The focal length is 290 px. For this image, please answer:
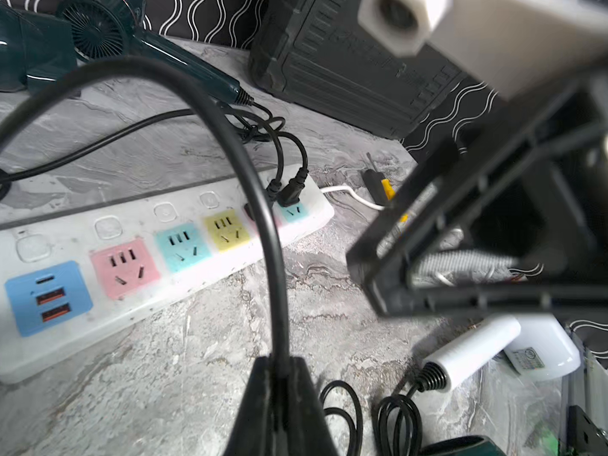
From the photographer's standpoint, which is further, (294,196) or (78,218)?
(294,196)

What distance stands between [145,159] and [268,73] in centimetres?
23.9

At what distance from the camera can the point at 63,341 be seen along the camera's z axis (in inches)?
5.97

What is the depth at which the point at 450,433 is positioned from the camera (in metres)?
0.31

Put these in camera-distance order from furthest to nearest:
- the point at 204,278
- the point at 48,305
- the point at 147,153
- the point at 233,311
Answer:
the point at 147,153 → the point at 233,311 → the point at 204,278 → the point at 48,305

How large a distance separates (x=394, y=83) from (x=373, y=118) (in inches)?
2.78

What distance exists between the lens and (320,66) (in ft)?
1.43

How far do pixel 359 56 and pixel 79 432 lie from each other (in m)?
0.50

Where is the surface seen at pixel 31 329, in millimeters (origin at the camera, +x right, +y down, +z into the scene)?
(-147, 51, 146)

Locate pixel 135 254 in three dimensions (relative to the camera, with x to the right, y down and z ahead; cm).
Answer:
(-12.0, 1.7, 19.6)

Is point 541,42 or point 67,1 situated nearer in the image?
point 541,42

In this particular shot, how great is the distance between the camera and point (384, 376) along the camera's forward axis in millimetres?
300

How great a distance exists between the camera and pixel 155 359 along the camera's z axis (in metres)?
0.20

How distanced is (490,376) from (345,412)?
0.25 metres

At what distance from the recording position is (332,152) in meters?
0.47

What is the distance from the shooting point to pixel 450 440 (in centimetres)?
27.9

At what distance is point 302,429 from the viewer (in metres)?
0.07

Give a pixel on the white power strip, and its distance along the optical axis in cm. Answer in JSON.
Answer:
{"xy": [145, 254], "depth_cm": 20.0}
